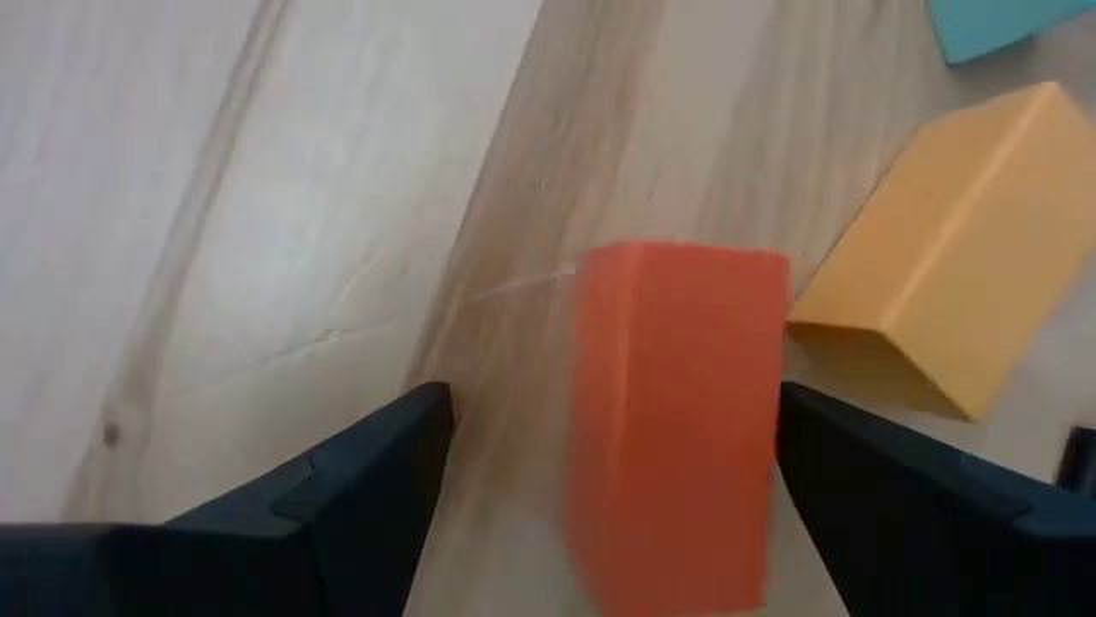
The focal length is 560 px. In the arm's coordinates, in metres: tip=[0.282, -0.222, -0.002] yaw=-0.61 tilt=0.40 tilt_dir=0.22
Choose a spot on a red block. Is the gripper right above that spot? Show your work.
Red block: at (672, 420)
Spot straight below the gripper: (603, 410)
Gap right in the picture ≈ 0.003 m
Gap up in the picture ≈ 0.003 m
Picture right, in the arm's axes = (cos(yaw), sin(yaw)) = (cos(-0.61), sin(-0.61)) = (0.820, -0.573)
Picture up, in the arm's axes = (-sin(yaw), cos(yaw)) = (0.573, 0.820)
Move = gap right · picture right + gap up · picture up = 0.003 · (0.820, -0.573) + 0.003 · (0.573, 0.820) = (0.004, 0.001) m
New position = tip + move = (0.282, -0.222) + (0.004, 0.001) = (0.286, -0.221) m
Length of the move = √(0.004² + 0.001²) = 0.004 m
Lined up (within 0.02 m)? 0.004 < 0.02, so yes
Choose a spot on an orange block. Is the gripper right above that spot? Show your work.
Orange block: at (949, 281)
Spot straight below the gripper: (603, 410)
Gap right in the picture ≈ 0.052 m
Gap up in the picture ≈ 0.024 m
Picture right, in the arm's axes = (cos(yaw), sin(yaw)) = (cos(-0.61), sin(-0.61)) = (0.820, -0.573)
Picture up, in the arm's axes = (-sin(yaw), cos(yaw)) = (0.573, 0.820)
Move = gap right · picture right + gap up · picture up = 0.052 · (0.820, -0.573) + 0.024 · (0.573, 0.820) = (0.056, -0.010) m
New position = tip + move = (0.282, -0.222) + (0.056, -0.010) = (0.338, -0.232) m
Length of the move = √(0.056² + (-0.010)²) = 0.057 m
Lined up (within 0.02 m)? 0.057 ≥ 0.02, so no
